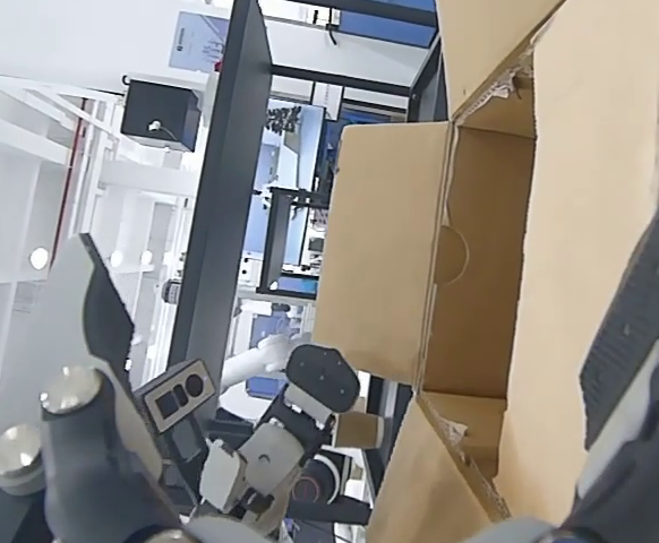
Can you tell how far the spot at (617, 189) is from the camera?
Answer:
167mm
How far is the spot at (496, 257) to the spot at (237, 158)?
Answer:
581mm
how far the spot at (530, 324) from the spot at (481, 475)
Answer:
94mm
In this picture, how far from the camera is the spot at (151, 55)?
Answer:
3592mm
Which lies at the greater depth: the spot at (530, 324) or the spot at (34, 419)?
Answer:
the spot at (530, 324)
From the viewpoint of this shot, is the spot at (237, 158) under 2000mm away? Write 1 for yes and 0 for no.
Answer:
1
